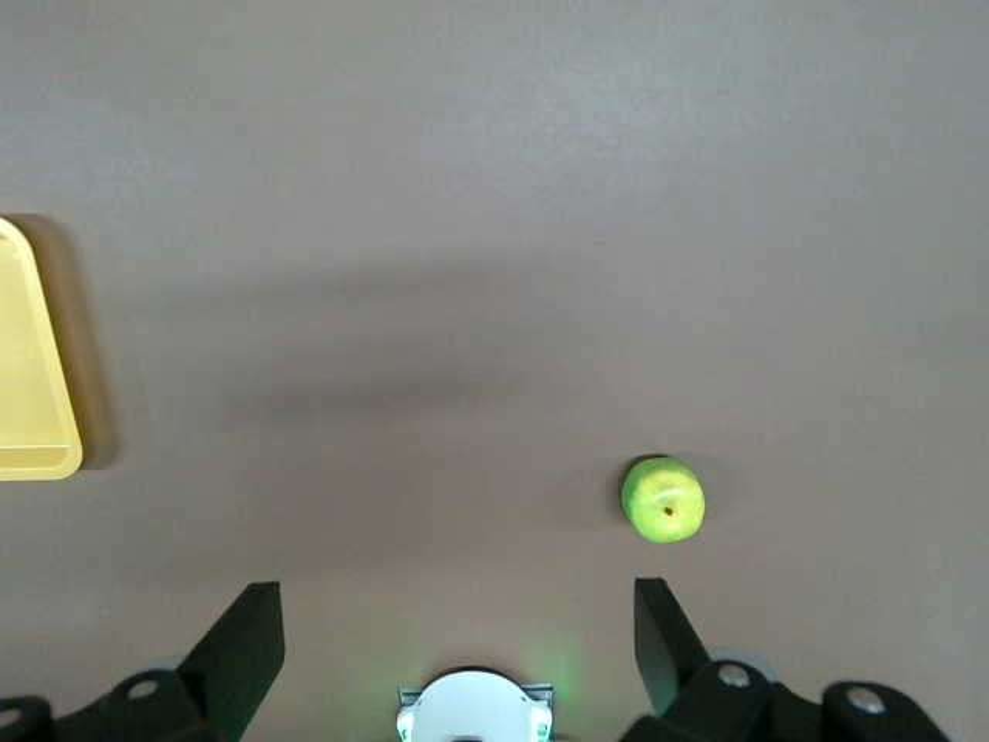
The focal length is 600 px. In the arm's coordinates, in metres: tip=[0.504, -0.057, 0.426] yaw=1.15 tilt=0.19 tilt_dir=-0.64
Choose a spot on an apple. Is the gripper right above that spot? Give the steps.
Apple: at (660, 490)
Going straight down, the gripper lands at: (500, 304)
Error right in the picture ≈ 0.153 m
Error up in the picture ≈ -0.169 m
Picture right, in the arm's axes = (cos(yaw), sin(yaw)) = (cos(1.15), sin(1.15)) = (0.408, 0.913)
Picture up, in the arm's axes = (-sin(yaw), cos(yaw)) = (-0.913, 0.408)
Move = error right * picture right + error up * picture up = 0.153 * (0.408, 0.913) + (-0.169) * (-0.913, 0.408) = (0.217, 0.071) m
Goal = tip + move = (0.504, -0.057) + (0.217, 0.071) = (0.721, 0.014) m
Length of the move = sqrt(0.217^2 + 0.071^2) = 0.228 m
Lined up (within 0.02 m)? 0.228 >= 0.02, so no
